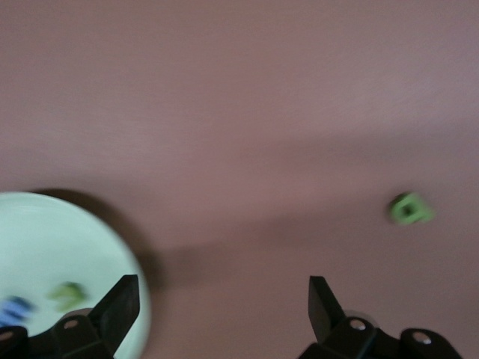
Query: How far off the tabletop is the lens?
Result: approximately 26.0 centimetres
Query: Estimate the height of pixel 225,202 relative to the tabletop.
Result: approximately 0.0 centimetres
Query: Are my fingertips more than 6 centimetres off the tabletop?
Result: yes
